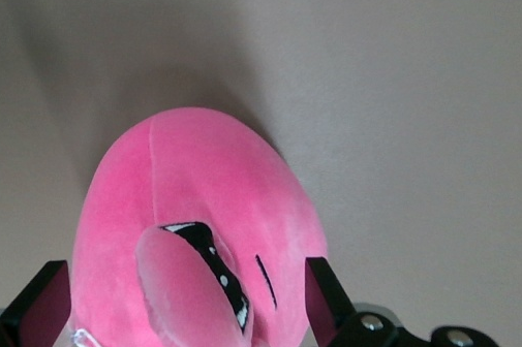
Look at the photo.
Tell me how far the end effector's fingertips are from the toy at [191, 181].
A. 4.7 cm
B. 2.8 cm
A
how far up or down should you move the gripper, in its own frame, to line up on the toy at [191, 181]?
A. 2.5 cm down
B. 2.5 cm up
B
